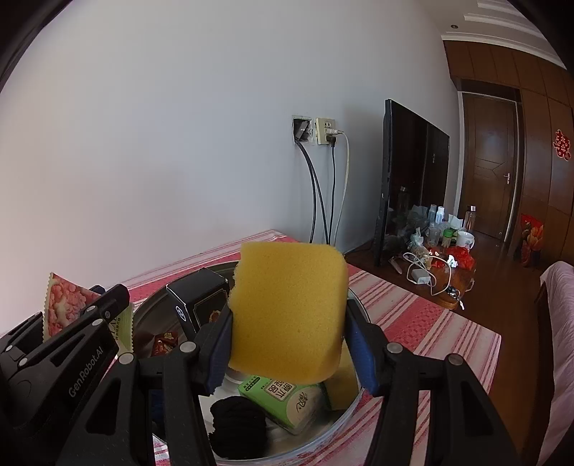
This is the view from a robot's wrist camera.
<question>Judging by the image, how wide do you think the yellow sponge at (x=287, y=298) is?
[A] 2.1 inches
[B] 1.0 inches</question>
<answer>[A] 2.1 inches</answer>
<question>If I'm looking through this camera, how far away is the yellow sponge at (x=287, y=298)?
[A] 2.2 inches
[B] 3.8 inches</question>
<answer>[B] 3.8 inches</answer>
